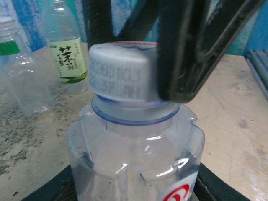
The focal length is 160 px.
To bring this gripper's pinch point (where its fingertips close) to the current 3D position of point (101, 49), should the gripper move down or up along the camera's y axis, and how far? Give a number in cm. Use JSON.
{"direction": "up", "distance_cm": 5.2}

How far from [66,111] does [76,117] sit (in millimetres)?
31

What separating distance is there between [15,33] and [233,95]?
41.4 cm

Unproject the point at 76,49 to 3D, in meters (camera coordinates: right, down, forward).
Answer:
(-0.111, -0.096, 0.307)

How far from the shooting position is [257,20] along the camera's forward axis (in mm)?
498

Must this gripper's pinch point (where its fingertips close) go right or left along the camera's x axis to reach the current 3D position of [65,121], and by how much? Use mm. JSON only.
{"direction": "left", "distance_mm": 125}

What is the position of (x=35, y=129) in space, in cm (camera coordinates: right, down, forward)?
(-17.2, 5.0, 28.0)

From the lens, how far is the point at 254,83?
37.9cm

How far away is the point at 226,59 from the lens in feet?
1.617

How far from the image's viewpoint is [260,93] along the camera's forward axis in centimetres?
34.7

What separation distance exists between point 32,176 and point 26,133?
0.091m

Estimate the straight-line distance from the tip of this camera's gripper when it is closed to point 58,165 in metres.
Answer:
0.175

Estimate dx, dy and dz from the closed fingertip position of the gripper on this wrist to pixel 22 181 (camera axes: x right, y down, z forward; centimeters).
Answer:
(-14.5, 7.1, 11.1)

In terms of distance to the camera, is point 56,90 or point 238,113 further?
point 56,90

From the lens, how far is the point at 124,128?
6.4 cm

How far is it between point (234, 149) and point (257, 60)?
0.385 metres

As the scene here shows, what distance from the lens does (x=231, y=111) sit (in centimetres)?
30.4

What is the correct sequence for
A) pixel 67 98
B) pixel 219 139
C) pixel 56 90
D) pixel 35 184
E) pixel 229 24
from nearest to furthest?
pixel 229 24 < pixel 35 184 < pixel 219 139 < pixel 67 98 < pixel 56 90

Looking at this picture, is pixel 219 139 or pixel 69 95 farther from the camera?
pixel 69 95

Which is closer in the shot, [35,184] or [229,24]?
[229,24]

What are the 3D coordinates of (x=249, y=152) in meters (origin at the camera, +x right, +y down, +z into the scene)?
(0.164, 0.075, 0.231)

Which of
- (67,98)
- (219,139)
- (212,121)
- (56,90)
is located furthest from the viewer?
(56,90)

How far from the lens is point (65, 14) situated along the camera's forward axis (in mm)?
282

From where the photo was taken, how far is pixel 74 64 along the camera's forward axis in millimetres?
320

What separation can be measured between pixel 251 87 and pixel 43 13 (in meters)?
0.444

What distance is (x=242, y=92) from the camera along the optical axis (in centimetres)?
35.2

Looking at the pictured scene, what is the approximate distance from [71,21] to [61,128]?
0.629ft
